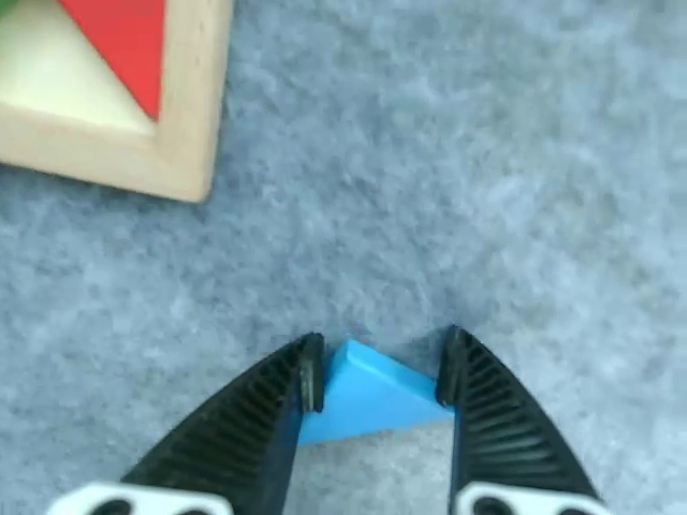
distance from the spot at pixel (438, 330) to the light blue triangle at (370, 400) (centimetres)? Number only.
2.2
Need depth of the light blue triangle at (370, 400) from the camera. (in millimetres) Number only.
110
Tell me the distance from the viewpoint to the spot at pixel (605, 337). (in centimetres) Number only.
11.2
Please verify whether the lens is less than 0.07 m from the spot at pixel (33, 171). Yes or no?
no
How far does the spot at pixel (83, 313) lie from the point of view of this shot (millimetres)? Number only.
112
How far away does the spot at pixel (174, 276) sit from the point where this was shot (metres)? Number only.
0.107
